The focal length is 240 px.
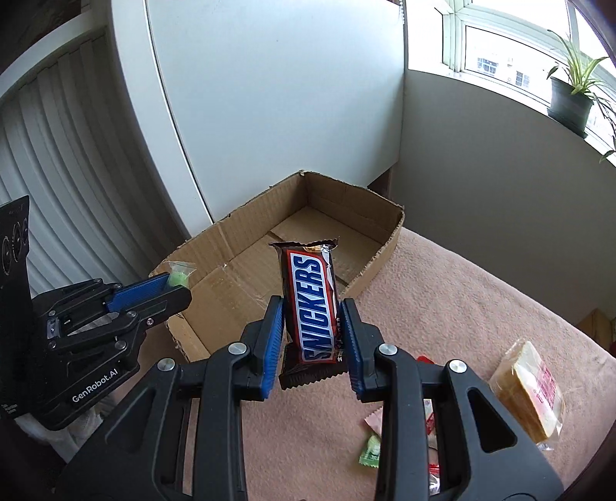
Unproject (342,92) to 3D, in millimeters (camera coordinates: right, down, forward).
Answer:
(64, -293, 390)

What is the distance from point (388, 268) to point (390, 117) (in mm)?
489

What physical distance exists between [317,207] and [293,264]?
250mm

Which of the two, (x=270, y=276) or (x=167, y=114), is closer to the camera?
(x=167, y=114)

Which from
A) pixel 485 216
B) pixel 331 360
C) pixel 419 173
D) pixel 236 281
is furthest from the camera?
pixel 419 173

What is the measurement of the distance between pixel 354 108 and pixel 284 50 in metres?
0.22

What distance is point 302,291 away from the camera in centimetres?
11.1

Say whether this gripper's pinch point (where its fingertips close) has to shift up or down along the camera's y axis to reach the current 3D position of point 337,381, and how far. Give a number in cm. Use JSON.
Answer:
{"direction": "down", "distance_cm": 9.2}

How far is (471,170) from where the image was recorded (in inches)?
21.66

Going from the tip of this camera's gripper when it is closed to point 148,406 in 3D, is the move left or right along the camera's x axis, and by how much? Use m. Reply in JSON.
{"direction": "left", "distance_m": 0.052}

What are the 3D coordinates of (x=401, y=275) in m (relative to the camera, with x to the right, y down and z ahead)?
(0.111, 0.039, 0.270)

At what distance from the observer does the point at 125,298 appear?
0.13 m

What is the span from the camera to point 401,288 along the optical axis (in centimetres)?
25.8

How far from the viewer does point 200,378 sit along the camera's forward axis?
6.6cm

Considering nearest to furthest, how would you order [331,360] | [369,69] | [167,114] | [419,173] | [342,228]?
[331,360], [167,114], [342,228], [369,69], [419,173]

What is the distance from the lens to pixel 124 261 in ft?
1.13

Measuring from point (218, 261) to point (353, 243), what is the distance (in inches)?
6.97

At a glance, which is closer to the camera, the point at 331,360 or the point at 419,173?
the point at 331,360

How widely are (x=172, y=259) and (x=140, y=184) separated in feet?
0.60

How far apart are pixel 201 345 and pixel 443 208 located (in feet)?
2.54

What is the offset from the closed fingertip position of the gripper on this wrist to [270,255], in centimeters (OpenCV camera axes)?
(-5.1, -2.1, 17.7)

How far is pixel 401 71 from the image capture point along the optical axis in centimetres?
49.7

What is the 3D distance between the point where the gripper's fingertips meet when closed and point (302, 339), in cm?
2.8

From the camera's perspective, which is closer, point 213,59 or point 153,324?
point 153,324

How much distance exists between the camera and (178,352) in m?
0.22

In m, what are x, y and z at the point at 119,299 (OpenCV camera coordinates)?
(-0.133, 0.039, 0.124)

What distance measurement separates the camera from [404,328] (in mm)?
223
